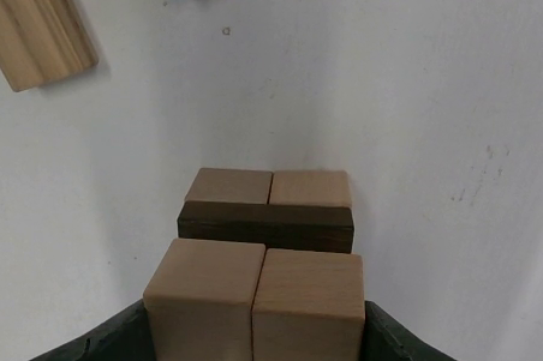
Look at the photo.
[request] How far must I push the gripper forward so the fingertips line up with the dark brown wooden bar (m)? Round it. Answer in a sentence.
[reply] The along-axis distance from the fingertips to the dark brown wooden bar works out to 0.03 m.
